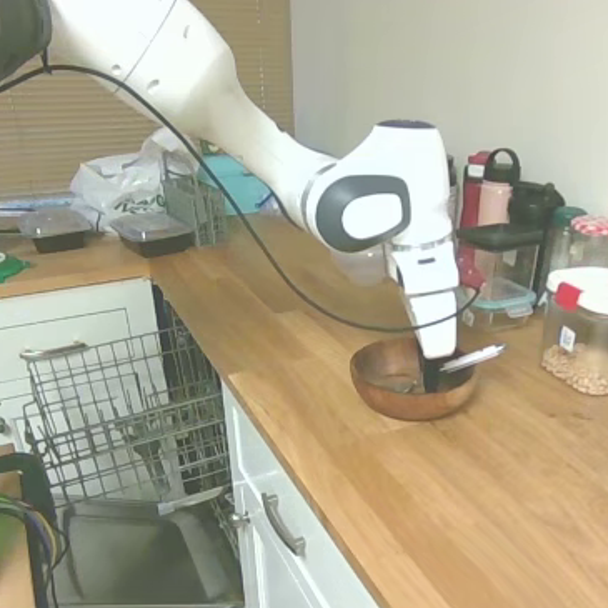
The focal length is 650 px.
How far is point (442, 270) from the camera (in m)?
0.739
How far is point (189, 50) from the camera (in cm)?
57.2
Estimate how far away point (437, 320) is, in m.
0.747
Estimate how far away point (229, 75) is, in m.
0.613
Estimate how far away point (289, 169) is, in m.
0.776
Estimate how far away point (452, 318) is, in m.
0.748
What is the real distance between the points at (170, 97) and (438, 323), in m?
0.364
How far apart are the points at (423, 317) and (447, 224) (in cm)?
11.8
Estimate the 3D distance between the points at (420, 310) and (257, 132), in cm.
27.5
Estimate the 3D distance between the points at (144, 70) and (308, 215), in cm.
22.2
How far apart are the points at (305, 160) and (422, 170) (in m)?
0.150
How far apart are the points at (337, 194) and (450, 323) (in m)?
0.195
